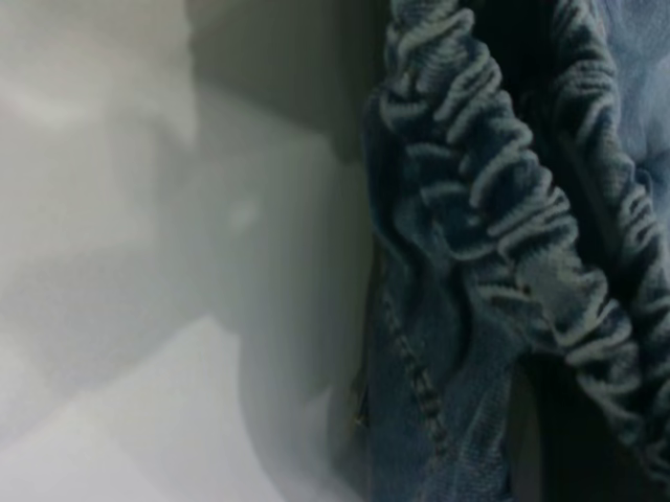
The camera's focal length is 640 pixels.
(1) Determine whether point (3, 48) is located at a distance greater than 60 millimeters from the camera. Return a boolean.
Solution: True
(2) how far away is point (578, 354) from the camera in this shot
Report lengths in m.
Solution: 0.12 meters
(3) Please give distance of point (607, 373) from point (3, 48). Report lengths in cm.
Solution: 13 centimeters
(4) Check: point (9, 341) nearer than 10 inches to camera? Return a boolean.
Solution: True
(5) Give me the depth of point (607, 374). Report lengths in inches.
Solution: 4 inches
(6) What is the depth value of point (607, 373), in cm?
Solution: 11 centimeters
